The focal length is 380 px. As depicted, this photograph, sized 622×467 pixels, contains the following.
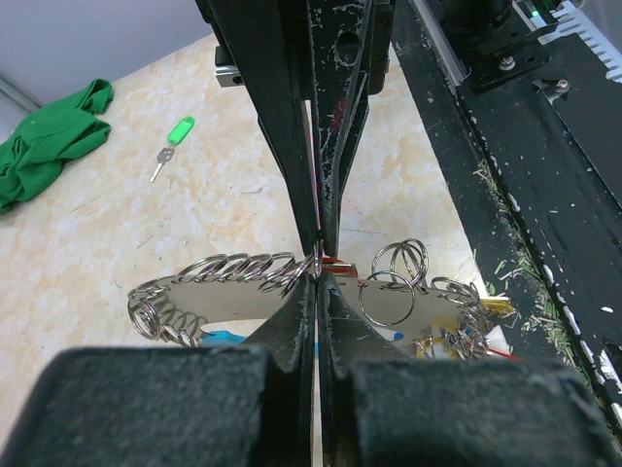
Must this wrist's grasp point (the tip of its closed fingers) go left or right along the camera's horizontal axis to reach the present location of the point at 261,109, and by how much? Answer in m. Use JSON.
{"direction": "left", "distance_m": 0.019}

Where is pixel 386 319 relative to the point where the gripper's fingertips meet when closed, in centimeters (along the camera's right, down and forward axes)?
(3.0, 1.9, 1.8)

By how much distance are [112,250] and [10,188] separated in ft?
0.776

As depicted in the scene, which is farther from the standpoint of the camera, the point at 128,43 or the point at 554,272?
the point at 128,43

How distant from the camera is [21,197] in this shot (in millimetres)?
561

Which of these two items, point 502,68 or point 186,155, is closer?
point 502,68

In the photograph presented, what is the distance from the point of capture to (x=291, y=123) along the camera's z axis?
12.8cm

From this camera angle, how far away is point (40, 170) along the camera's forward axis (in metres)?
0.556

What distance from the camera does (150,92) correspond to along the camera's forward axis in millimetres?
594

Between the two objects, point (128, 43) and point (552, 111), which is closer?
point (552, 111)

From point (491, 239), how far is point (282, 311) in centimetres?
25.6

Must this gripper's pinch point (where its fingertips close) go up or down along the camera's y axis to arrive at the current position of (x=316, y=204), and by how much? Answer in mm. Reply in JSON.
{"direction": "up", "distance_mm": 30}

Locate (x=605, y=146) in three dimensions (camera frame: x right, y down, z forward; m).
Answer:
(0.221, -0.067, 0.286)

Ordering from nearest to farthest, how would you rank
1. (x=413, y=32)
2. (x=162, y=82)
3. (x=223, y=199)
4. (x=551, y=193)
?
1. (x=551, y=193)
2. (x=223, y=199)
3. (x=413, y=32)
4. (x=162, y=82)

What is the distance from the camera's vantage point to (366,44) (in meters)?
0.142

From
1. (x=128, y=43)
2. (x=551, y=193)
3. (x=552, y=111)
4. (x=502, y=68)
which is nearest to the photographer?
(x=551, y=193)

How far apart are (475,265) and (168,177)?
37.2cm

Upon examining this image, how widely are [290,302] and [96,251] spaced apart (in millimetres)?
435

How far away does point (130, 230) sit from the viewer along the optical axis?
0.456m

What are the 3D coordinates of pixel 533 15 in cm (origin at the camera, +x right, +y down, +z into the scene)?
(21.2, -21.4, 36.7)

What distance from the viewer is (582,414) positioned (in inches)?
1.22

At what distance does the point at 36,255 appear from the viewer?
0.504 m

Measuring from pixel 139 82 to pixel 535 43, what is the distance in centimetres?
57.5

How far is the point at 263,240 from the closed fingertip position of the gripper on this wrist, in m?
0.231

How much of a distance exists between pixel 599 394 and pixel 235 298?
0.234 meters

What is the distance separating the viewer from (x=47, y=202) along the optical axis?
55.5 cm

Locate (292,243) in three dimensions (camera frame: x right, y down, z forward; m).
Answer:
(-0.023, 0.009, 0.360)
